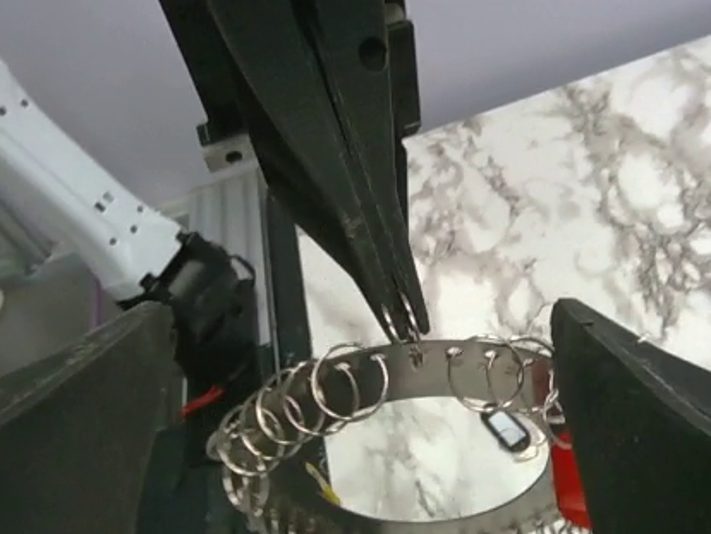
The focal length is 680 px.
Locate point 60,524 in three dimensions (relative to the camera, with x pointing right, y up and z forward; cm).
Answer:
(-4.3, -3.7, 10.2)

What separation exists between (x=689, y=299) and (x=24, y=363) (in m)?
0.656

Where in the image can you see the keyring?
(399, 517)

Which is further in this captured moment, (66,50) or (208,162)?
(66,50)

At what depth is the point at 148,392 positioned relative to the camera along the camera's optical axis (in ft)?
0.447

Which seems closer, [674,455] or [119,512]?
[674,455]

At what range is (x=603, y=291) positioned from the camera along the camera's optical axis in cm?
57.4

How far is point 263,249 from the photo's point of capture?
750 millimetres

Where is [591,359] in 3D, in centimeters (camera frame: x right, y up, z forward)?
(4.2, -1.6, 11.9)

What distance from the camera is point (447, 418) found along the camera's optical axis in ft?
1.778

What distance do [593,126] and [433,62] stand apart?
0.198 m

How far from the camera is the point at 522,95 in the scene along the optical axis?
0.825m

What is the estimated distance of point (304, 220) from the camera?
8.94 inches

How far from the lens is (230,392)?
0.617 metres

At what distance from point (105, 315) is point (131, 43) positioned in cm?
29.2

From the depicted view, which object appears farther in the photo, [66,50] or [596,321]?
[66,50]

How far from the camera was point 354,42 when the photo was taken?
0.179 metres

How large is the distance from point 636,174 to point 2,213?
2.324ft
